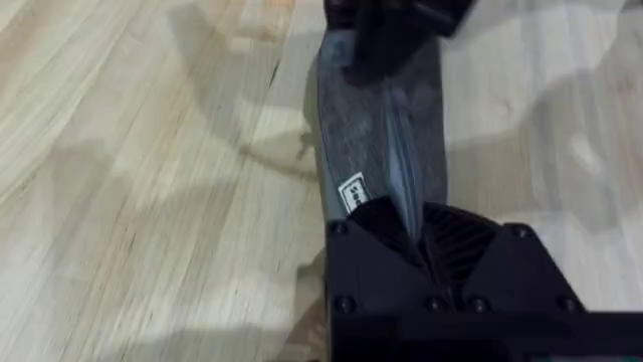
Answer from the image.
Estimate how far from the lens the surface at (387, 289) is.
(1) 131mm
(2) 73mm
-> 1
How long would a straight line from the surface at (85, 232) to the surface at (362, 137) be?
(1) 685mm
(2) 195mm
(3) 365mm
(4) 1285mm
-> 2
Could you tell me how far apart the surface at (68, 274) and the surface at (282, 34) really are?
(1) 259mm
(2) 459mm
(3) 812mm
-> 1
Is the surface at (362, 137) at a shallower depth than the surface at (317, 231)?
(1) Yes
(2) No
-> 1
Is the surface at (282, 34) or is the surface at (324, 100) the farther one from the camera?
(1) the surface at (324, 100)
(2) the surface at (282, 34)
-> 2
Distance of the surface at (85, 232) from camera < 300mm?
(1) No
(2) Yes
-> 2
At what distance from the camera does the surface at (68, 274) appear?
(1) 234mm
(2) 452mm
(3) 872mm
(4) 1685mm
-> 1
